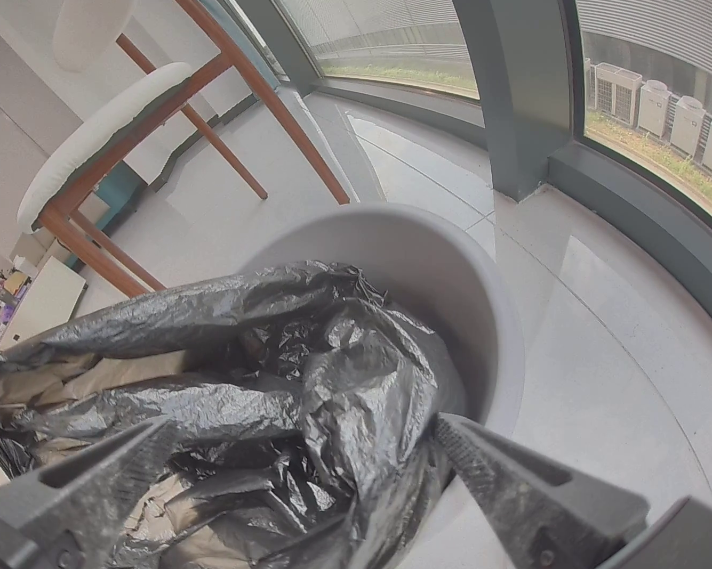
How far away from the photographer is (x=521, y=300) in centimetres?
35.2

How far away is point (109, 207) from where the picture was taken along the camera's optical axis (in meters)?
1.761

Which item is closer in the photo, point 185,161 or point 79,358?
point 79,358

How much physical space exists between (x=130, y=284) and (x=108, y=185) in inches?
91.89

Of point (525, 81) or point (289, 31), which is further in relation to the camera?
point (289, 31)

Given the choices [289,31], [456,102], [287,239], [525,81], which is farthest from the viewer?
[289,31]

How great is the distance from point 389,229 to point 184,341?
0.148 meters

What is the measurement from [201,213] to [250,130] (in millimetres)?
804

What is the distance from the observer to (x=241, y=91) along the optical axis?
6.248 ft

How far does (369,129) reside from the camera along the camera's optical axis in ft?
2.639

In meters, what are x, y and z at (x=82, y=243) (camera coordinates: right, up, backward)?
(-0.358, 0.056, -0.255)

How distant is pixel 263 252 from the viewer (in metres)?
0.228

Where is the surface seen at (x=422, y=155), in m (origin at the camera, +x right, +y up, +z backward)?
(0.161, 0.299, -0.615)

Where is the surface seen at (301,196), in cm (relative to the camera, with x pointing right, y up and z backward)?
(-14.4, 24.0, -72.3)

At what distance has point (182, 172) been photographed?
176.5cm

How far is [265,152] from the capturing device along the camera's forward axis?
1086 millimetres

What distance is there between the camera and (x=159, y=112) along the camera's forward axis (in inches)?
13.73

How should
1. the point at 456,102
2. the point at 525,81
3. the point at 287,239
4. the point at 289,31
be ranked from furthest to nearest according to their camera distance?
the point at 289,31 → the point at 456,102 → the point at 525,81 → the point at 287,239

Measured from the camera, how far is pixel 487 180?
19.31 inches

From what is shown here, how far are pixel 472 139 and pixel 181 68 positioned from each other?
0.579 meters

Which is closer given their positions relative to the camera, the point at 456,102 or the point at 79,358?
the point at 79,358

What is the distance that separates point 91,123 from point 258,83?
27.8 centimetres

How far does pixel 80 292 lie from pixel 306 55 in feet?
7.007
